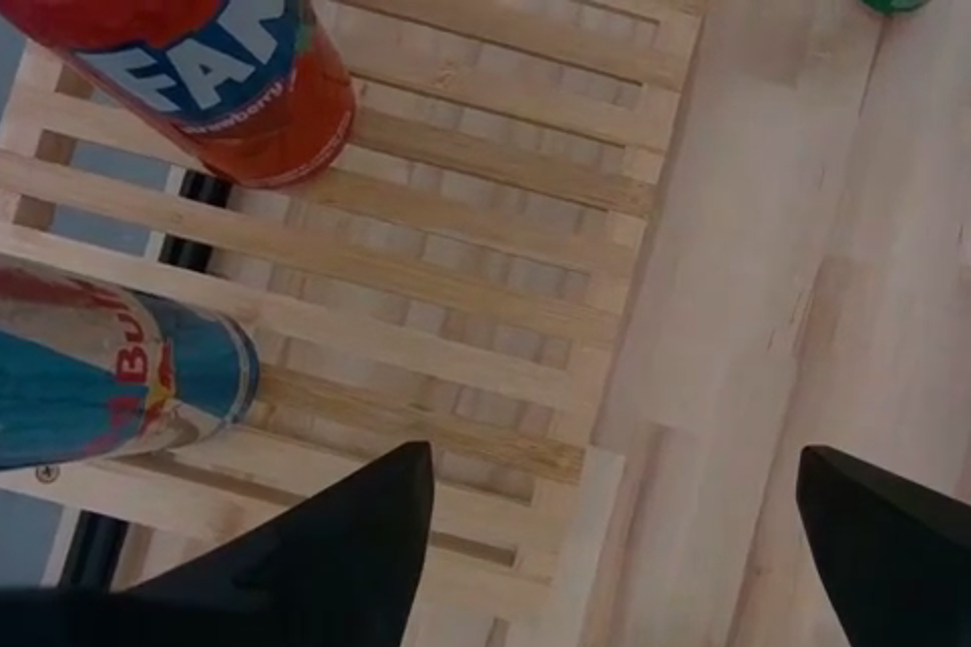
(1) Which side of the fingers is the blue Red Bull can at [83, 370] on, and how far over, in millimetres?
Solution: Left by 125 mm.
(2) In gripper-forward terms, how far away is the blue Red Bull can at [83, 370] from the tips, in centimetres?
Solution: 4.5 cm.
